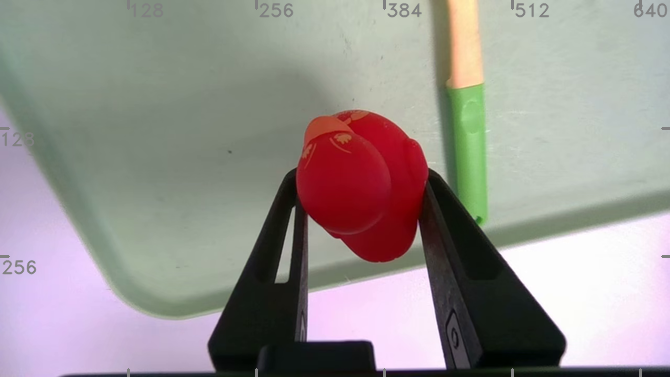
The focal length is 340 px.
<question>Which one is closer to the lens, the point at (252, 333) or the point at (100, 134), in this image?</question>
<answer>Closer: the point at (252, 333)</answer>
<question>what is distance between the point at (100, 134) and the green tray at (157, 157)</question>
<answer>About 3.0 centimeters apart.</answer>
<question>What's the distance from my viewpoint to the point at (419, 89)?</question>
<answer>16.8 centimeters, roughly.</answer>
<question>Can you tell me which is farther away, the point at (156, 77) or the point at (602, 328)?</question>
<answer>The point at (602, 328) is farther.</answer>
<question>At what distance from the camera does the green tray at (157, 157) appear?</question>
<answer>Estimated at 17.8 centimeters.</answer>
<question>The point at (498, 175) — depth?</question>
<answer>Depth: 18.4 centimeters.</answer>
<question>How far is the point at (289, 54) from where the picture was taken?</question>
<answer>Maybe 16.1 centimeters.</answer>
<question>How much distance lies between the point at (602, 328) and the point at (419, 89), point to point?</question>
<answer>About 20.7 centimeters, straight-line.</answer>
